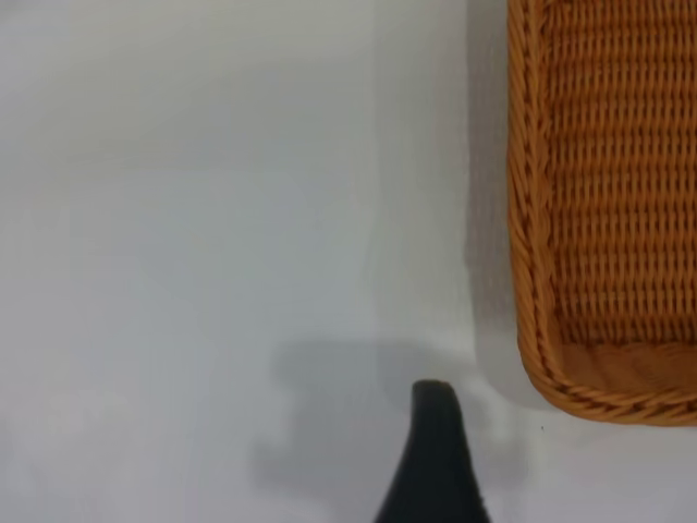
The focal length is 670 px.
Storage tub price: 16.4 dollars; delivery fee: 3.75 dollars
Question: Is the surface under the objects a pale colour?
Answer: Yes, it's pale.

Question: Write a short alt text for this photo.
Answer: Woven basket on a pale tabletop

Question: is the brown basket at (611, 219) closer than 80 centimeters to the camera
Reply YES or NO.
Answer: YES

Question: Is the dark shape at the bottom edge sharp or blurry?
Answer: It's blurry.

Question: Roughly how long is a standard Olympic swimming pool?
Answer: A standard Olympic swimming pool is 50 metres long.

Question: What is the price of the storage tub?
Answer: The storage tub costs 16.4 dollars.

